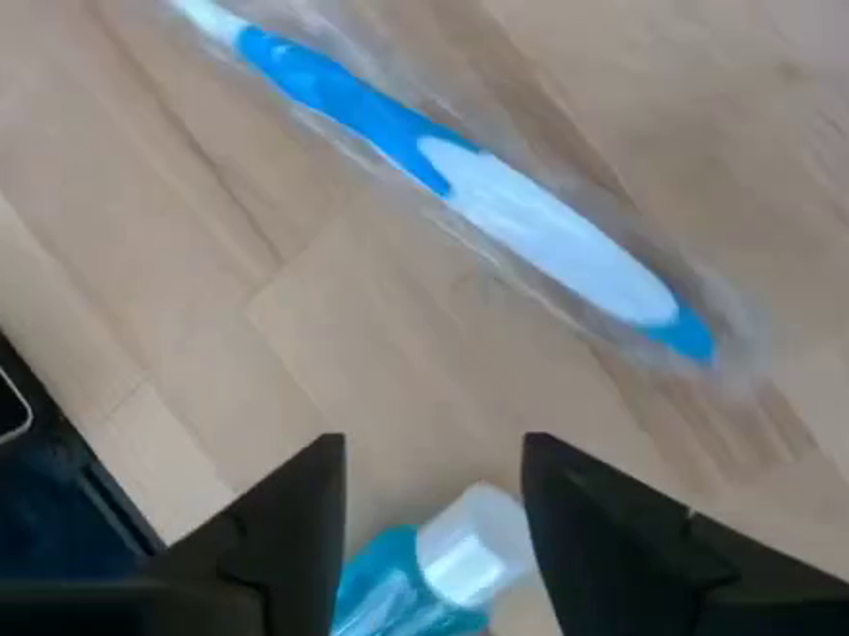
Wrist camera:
Must the jaws be moved left so they line up with the white cap @ x=477, y=530?
Options: No | Yes

No

Current distance from fingertips to the wrapped toothbrush @ x=467, y=184?
Options: 2.9 centimetres | 5.8 centimetres

5.8 centimetres

How big a vertical shift, in the gripper frame, aims the gripper at the blue white-capped tube @ x=417, y=577?
Options: down by 6.5 centimetres | up by 6.5 centimetres

down by 6.5 centimetres

How far does the hand need to go straight ahead to be even with the white cap @ x=477, y=530?
Options: 1.8 centimetres | 3.9 centimetres

3.9 centimetres

Which direction along the image's vertical axis must the gripper shift to point at the white cap @ x=477, y=530?
Options: up | down

down

